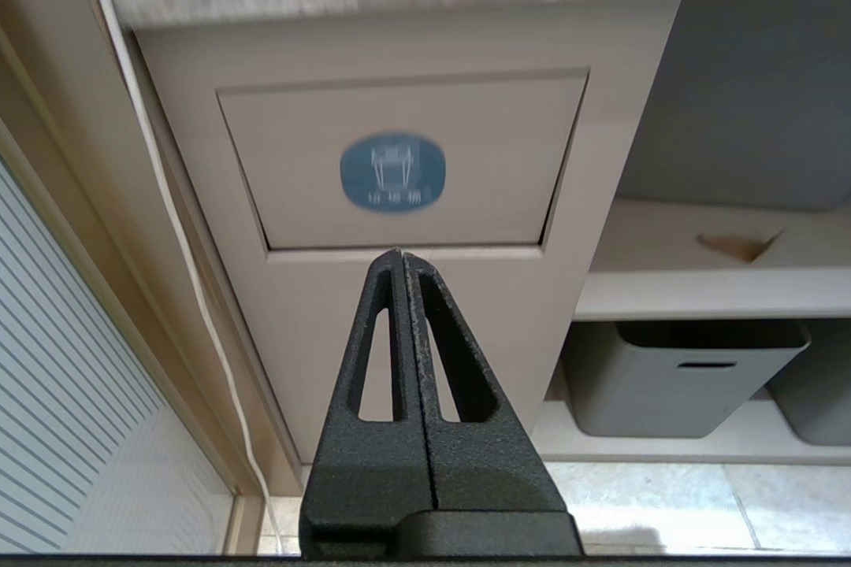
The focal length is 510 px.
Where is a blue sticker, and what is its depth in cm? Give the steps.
Position in the image: (391, 162)
Opposite edges: (340, 172), (445, 172)
Apparent span = 445 - 340 = 105 px
Real span ≈ 9.8 cm
Distance from the camera = focal length × real span / apparent span = 510 × 9.8 / 105 = 47.6 cm
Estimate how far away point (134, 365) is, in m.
0.55
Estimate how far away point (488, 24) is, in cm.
36.8
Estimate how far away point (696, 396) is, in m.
0.80
